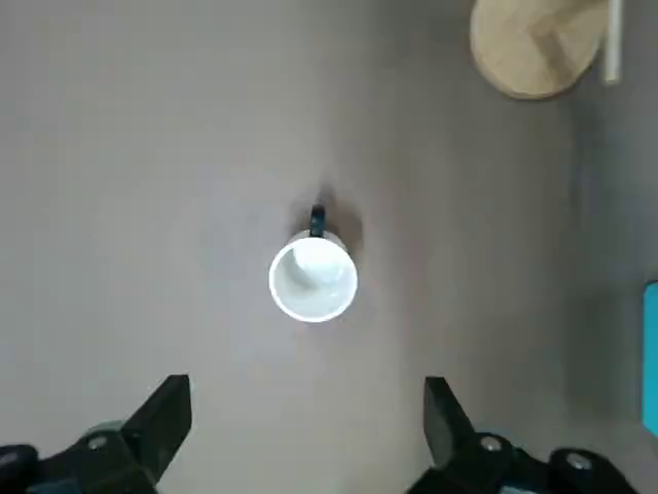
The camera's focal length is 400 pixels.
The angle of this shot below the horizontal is 78 deg.
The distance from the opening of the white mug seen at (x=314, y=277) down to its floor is 7.7cm.
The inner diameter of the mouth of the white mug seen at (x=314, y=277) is 9.1cm.
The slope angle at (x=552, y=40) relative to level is 1 deg.
